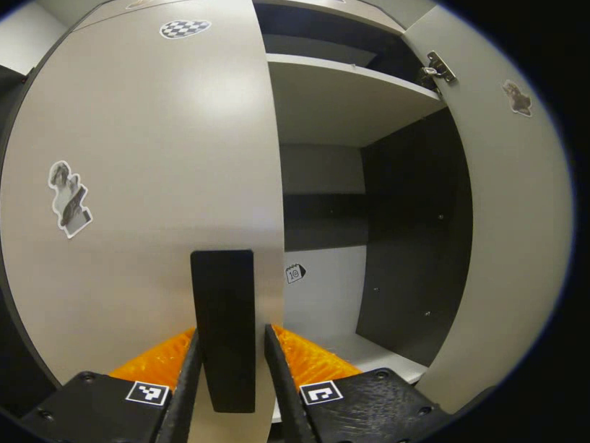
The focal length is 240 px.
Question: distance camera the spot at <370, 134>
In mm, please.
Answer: about 361 mm

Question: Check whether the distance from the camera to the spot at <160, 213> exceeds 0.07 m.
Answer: yes

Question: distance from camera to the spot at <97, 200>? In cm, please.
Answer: about 10.4 cm

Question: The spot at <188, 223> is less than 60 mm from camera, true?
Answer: no

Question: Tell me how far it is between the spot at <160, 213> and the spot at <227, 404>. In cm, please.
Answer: about 16.1 cm

